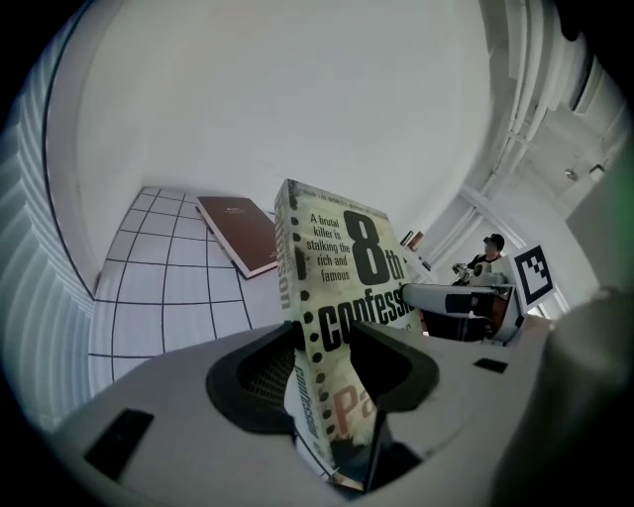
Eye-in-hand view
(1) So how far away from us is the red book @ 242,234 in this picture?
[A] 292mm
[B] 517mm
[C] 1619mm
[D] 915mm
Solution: [A] 292mm
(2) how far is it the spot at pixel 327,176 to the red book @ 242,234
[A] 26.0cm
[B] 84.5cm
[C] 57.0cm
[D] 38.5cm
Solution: [D] 38.5cm
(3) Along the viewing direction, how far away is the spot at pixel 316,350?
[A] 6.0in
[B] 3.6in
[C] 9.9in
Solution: [B] 3.6in
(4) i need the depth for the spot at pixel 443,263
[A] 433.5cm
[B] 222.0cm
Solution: [B] 222.0cm
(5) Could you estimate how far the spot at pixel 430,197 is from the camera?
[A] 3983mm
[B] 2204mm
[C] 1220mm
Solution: [C] 1220mm
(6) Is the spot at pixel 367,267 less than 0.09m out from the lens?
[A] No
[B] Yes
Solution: [A] No
